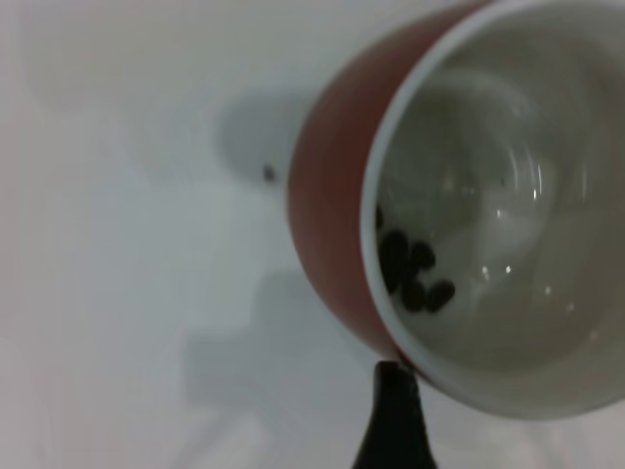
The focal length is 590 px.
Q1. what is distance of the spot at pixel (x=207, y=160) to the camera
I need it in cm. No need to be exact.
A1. Somewhere near 19 cm.

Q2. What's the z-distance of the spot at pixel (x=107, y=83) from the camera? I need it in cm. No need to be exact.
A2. Close to 18 cm.

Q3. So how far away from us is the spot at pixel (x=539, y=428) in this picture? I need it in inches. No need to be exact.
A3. Looks like 8 in.

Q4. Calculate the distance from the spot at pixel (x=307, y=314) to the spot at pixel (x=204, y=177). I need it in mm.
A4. Approximately 57 mm.

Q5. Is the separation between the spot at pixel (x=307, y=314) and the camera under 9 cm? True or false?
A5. False.

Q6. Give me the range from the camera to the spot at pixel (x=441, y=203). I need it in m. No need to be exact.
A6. 0.19 m, roughly.

